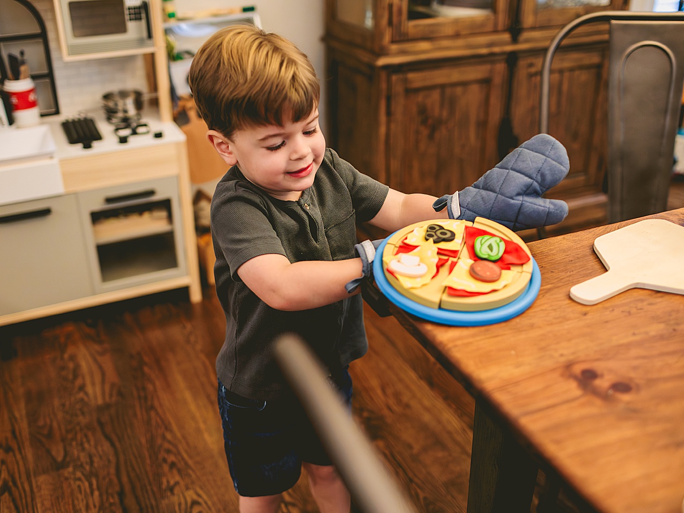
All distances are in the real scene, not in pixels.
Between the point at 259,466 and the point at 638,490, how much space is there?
0.74 meters

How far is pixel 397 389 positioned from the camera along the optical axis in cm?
205

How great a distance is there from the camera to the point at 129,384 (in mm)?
2085

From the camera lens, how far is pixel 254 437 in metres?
1.11

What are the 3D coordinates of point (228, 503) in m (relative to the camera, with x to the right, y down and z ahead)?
(-0.29, 0.64, 1.66)

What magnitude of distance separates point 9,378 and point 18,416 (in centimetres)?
21

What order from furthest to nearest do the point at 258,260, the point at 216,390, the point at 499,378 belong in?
the point at 216,390
the point at 258,260
the point at 499,378

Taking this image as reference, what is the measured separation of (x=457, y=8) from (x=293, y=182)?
1947 mm

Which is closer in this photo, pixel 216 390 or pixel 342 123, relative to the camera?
pixel 216 390

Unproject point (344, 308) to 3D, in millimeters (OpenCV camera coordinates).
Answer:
(5, 90, 1110)

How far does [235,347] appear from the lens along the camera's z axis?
1.06 m

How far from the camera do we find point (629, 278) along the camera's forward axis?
0.79m

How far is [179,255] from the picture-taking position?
97.2 inches

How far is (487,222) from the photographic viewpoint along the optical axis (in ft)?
2.73

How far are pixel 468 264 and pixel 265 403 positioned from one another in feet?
1.62

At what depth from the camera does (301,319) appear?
1027mm

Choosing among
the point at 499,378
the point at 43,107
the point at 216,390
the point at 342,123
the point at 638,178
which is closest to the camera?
the point at 499,378

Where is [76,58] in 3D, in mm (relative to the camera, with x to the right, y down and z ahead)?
(-914, -681, 2183)

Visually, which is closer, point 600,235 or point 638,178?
point 600,235

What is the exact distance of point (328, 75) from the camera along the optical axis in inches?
117

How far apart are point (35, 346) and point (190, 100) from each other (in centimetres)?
110

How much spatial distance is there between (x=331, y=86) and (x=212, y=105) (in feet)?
7.14

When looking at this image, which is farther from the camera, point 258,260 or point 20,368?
point 20,368
